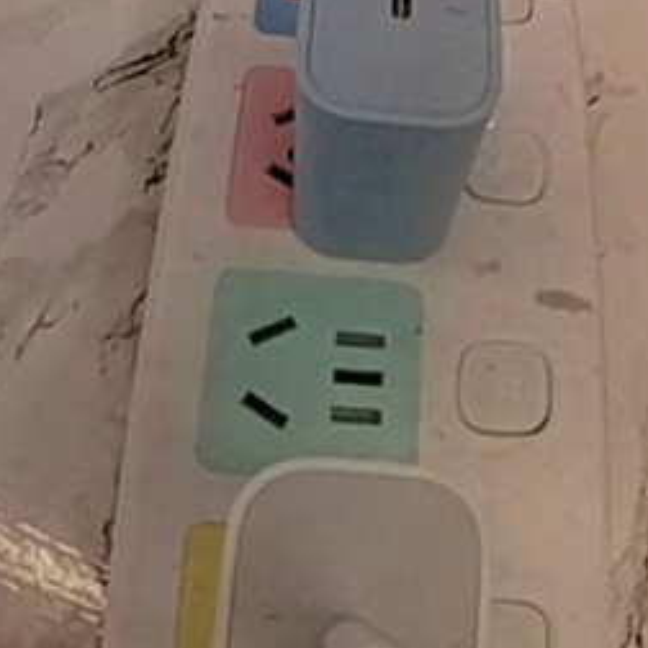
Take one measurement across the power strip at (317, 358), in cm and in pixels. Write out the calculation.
Physical size ≈ 7.6 cm
Edges: (139, 350), (601, 372)
Size in pixels = sqrt((601 - 139)^2 + (372 - 350)^2) = 463 px
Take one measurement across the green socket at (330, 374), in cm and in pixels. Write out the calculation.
Physical size ≈ 3.4 cm
Edges: (205, 371), (419, 377)
Size in pixels = sqrt((419 - 205)^2 + (377 - 371)^2) = 214 px
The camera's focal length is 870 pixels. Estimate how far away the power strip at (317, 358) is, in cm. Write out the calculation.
Distance = focal length * physical size / size in pixels = 870 * 7.6 / 463 = 14.3 cm
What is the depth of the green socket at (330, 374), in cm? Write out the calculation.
Distance = focal length * physical size / size in pixels = 870 * 3.4 / 214 = 13.8 cm
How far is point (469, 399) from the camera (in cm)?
13.6
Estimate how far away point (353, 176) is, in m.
0.120
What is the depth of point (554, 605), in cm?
12.3
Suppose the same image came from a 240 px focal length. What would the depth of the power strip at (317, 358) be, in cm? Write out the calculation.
Distance = focal length * physical size / size in pixels = 240 * 7.6 / 463 = 3.9 cm
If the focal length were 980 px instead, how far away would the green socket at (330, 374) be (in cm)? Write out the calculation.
Distance = focal length * physical size / size in pixels = 980 * 3.4 / 214 = 15.6 cm
